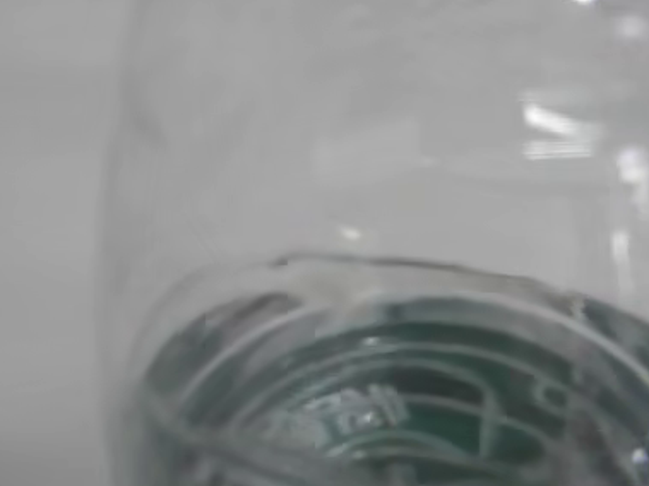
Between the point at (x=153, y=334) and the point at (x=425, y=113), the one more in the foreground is the point at (x=153, y=334).
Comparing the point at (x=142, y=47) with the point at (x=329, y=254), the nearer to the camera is the point at (x=329, y=254).
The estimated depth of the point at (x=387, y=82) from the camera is 397 mm.
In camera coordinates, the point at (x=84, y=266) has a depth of 301 mm.
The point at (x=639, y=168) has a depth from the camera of 323 mm.
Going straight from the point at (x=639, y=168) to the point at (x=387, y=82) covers 128 mm.
